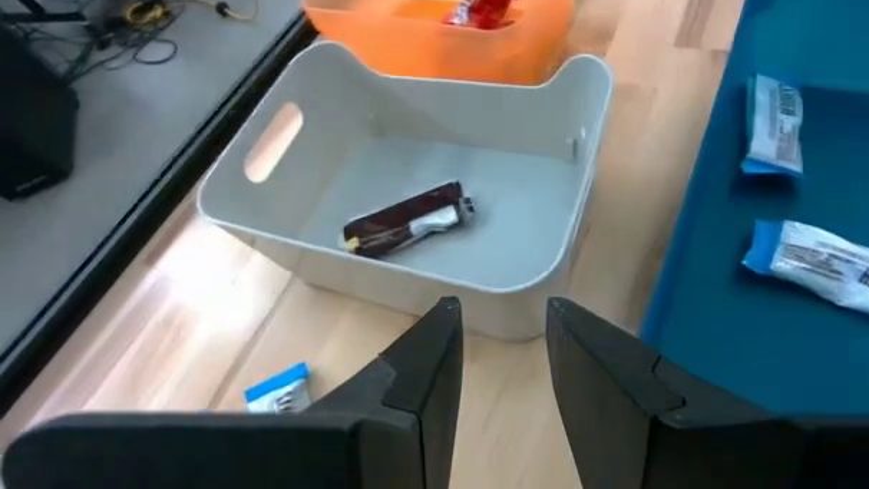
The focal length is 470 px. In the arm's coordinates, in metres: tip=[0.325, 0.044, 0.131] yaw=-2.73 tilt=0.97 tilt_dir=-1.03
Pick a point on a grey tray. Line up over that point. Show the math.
Grey tray: pixel (344, 102)
Going straight down, the gripper lands at: (539, 436)
Error right in the image ≈ -0.109 m
Error up in the image ≈ 0.208 m
Image right, in the arm's axes = (cos(yaw), sin(yaw)) = (cos(-2.73), sin(-2.73)) = (-0.916, -0.400)
Image up, in the arm's axes = (-sin(yaw), cos(yaw)) = (0.400, -0.916)
Move = error right × image right + error up × image up = -0.109 × (-0.916, -0.400) + 0.208 × (0.400, -0.916) = (0.183, -0.147) m
Goal = tip + move = (0.325, 0.044) + (0.183, -0.147) = (0.508, -0.103) m
Length of the move = √(0.183² + (-0.147)²) = 0.235 m
Already lined up (within 0.02 m)? 0.235 ≥ 0.02, so no
